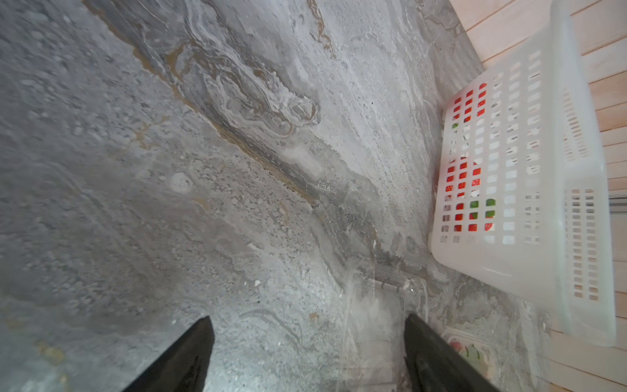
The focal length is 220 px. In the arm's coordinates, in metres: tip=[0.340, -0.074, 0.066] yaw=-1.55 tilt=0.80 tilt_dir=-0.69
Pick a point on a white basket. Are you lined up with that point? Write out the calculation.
White basket: pixel (523, 177)
Spot straight below the gripper: (261, 294)
Error right in the picture: about 0.185 m
Error up in the picture: about 0.075 m
Picture right, in the arm's axes = (cos(yaw), sin(yaw)) = (cos(-1.55), sin(-1.55)) = (0.021, -1.000)
Picture up, in the arm's axes = (-sin(yaw), cos(yaw)) = (1.000, 0.021)
Move = error right * picture right + error up * picture up = 0.185 * (0.021, -1.000) + 0.075 * (1.000, 0.021) = (0.079, -0.183) m
Target = tip + move = (0.340, -0.074) + (0.079, -0.183) = (0.419, -0.257) m
Distance to move = sqrt(0.079^2 + (-0.183)^2) = 0.199 m
Lined up (within 0.02 m)? 0.199 >= 0.02, so no
